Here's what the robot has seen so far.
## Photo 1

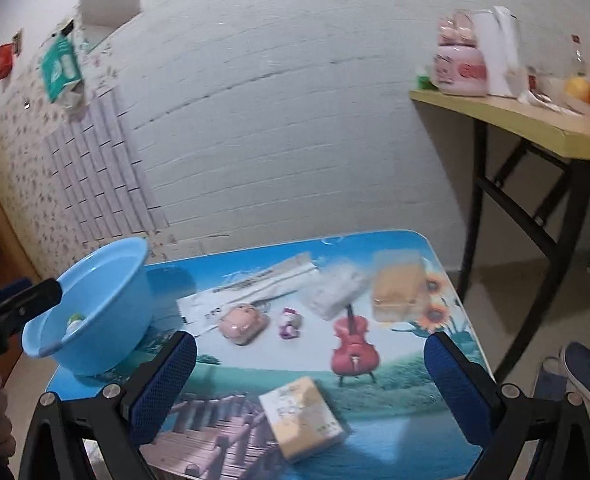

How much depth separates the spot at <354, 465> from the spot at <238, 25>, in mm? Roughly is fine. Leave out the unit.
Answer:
435
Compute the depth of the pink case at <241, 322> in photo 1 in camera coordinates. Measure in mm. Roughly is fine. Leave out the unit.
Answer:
277
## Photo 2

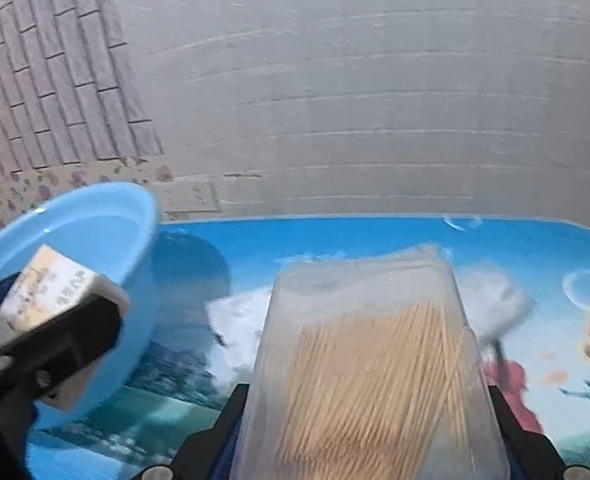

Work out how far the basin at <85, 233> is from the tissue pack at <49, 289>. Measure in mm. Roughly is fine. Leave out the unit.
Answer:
301
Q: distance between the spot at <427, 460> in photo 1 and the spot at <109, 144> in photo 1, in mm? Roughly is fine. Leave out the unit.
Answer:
1187
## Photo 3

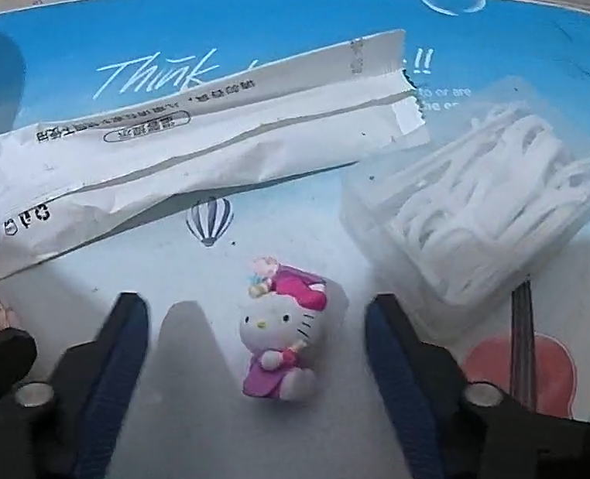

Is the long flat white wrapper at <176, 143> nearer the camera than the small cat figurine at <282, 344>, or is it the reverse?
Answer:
small cat figurine
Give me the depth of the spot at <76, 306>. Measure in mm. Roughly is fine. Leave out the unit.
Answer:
144
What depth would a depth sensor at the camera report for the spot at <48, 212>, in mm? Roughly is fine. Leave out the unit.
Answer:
144
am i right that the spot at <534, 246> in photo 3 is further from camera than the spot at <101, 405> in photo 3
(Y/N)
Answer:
Y
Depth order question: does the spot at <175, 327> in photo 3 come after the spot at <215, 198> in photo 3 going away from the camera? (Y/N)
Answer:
N
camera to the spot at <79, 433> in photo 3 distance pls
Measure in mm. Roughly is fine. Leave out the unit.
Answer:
71
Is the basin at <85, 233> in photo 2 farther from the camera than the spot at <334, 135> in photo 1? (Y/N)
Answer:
N
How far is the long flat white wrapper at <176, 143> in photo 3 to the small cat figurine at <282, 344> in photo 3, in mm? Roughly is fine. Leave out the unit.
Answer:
76
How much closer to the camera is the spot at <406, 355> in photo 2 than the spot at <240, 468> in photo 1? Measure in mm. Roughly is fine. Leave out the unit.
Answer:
48
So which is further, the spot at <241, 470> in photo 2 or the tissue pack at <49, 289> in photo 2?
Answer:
tissue pack at <49, 289> in photo 2
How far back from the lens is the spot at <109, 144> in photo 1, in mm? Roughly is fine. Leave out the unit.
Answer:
810
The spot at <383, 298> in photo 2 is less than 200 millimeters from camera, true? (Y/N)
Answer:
Y
